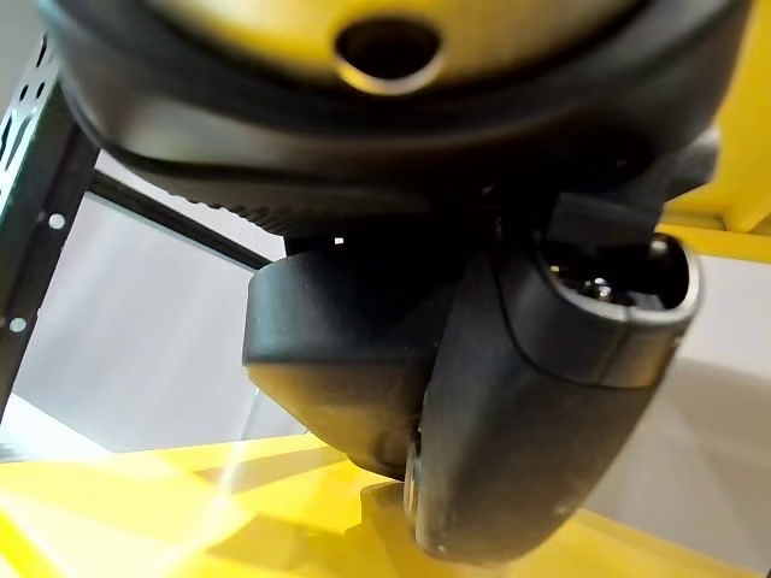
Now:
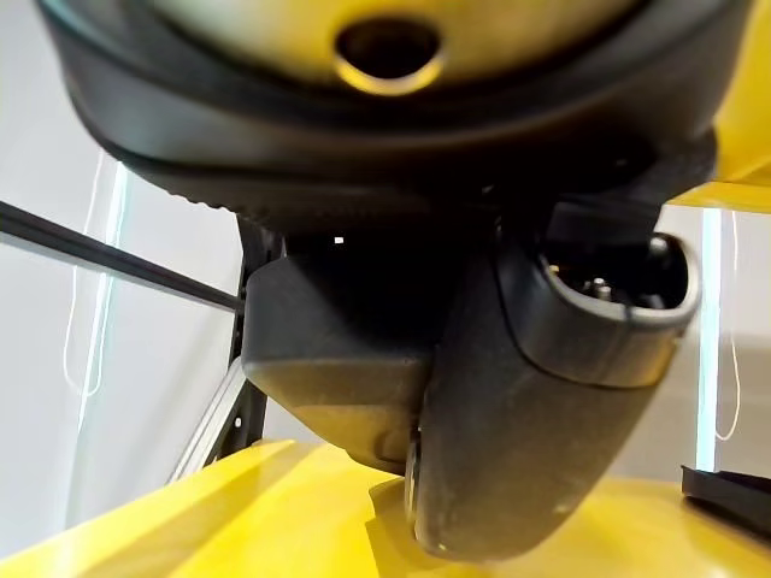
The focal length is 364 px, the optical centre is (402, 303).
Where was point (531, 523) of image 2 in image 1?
on the gripper
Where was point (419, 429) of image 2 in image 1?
on the gripper
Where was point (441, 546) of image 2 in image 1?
on the gripper
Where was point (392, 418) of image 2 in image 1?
on the gripper
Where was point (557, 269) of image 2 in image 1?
on the gripper
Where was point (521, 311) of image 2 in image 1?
on the gripper
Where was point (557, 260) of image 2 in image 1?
on the gripper
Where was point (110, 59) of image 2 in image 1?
on the gripper
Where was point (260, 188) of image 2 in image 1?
on the gripper
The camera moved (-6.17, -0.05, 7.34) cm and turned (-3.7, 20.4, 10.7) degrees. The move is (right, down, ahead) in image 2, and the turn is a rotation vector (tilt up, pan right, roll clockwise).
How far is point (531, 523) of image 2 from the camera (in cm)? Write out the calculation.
In image 1: it moves with the camera, so can't triangulate
Depth by eye ≈ 7.0 cm
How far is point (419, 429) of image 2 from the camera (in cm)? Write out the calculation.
In image 1: it moves with the camera, so can't triangulate
Depth by eye ≈ 7.6 cm
